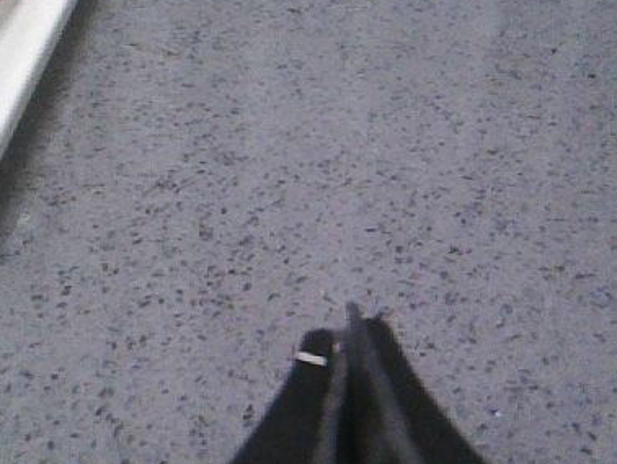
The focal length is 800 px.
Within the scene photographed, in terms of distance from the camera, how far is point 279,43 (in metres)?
0.313

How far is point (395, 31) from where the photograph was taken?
325 mm

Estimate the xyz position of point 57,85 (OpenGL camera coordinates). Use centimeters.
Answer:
(-8.7, 5.1, -28.1)

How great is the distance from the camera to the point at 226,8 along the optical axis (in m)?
0.337

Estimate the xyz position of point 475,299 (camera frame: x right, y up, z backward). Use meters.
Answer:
(0.042, -0.017, -0.204)

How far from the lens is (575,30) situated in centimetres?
33.2

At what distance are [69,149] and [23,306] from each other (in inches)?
2.66

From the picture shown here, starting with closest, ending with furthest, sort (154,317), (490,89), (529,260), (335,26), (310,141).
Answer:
1. (154,317)
2. (529,260)
3. (310,141)
4. (490,89)
5. (335,26)

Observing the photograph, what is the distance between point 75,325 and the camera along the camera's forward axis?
0.194 m

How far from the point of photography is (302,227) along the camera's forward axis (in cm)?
22.4

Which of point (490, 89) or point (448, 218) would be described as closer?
point (448, 218)

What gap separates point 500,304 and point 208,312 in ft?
0.238

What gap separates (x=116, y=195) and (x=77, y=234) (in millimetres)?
19

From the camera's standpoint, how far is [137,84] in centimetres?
28.4

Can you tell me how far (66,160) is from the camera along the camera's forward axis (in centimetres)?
24.6

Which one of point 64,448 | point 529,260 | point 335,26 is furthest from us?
point 335,26

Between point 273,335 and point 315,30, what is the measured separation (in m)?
0.170

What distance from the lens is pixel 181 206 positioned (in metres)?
0.230

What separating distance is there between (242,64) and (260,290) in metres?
0.122

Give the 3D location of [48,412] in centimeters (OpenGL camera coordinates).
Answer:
(-5.4, -3.7, -17.5)

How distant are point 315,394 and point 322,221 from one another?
0.442ft

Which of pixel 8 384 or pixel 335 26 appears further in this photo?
pixel 335 26

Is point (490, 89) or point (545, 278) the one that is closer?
point (545, 278)
